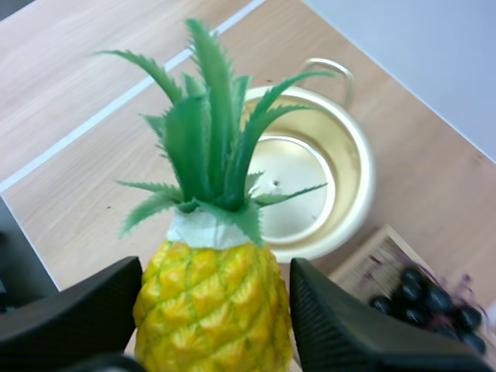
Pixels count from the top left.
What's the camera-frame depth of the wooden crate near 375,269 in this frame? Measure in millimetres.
294
